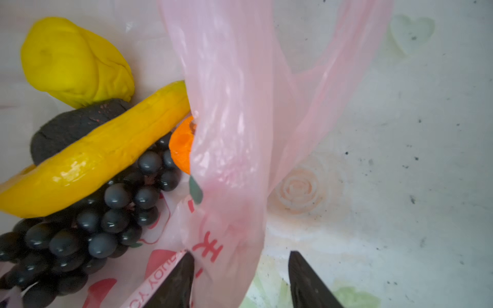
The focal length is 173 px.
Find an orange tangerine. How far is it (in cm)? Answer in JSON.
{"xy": [181, 146], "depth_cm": 13.0}
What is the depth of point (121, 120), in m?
0.129
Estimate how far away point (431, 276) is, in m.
0.131
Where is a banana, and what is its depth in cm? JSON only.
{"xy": [106, 156], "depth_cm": 12.2}
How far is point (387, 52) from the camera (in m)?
0.150
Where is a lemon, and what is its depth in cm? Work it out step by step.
Location: (74, 61)
Opposite edges: (62, 101), (95, 34)
Size in the image = √((95 - 62)² + (101 - 34)²) = 75 px
True size ≈ 5.9 cm
Depth = focal length · true size / size in the image = 173 · 5.9 / 75 = 13.6 cm
